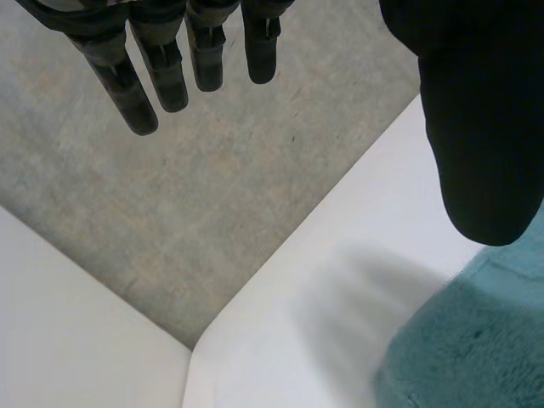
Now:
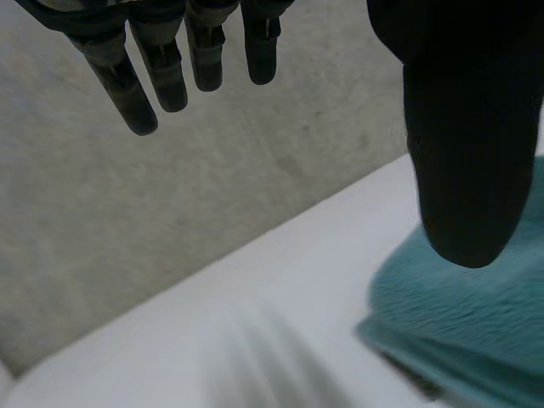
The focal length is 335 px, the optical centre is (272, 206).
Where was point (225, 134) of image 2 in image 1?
[309, 15]
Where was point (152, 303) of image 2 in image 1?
[295, 236]
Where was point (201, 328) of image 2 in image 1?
[380, 226]
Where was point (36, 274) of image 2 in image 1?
[169, 241]
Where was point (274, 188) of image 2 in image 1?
[387, 61]
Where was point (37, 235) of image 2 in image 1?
[155, 199]
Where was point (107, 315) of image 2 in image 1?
[252, 265]
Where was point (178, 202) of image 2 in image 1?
[284, 116]
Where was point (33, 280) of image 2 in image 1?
[168, 247]
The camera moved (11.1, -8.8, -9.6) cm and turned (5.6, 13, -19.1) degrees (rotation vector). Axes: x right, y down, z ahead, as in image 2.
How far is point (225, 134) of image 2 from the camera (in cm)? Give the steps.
Match in image 1: (309, 15)
Lens distortion: small
Without the rotation = (309, 15) rotated by (-5.6, -13, 19.1) degrees = (286, 67)
Disparity in y = 67 - 134 = -67 px
Pixels from centre = 67 - 206 = -139 px
Depth = (focal length * move down - pixels from centre * move ahead) / disparity = (335 * (-8.8) - (-139) * (-9.6)) / (-67) = (-2948 - 1334.4) / (-67) = -4282.4 / (-67) = 63.9 cm
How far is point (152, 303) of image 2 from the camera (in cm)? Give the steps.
Match in image 1: (295, 236)
Lens distortion: small
Without the rotation = (295, 236) rotated by (-5.6, -13, 19.1) degrees = (203, 263)
Disparity in x = 203 - 152 = 51 px
Pixels from centre = 203 - 272 = -69 px
Depth = (focal length * move right - pixels from centre * move ahead) / disparity = (335 * 11.1 - (-69) * (-9.6)) / 51 = (3718.5 - 662.4) / 51 = 3056.1 / 51 = 59.9 cm
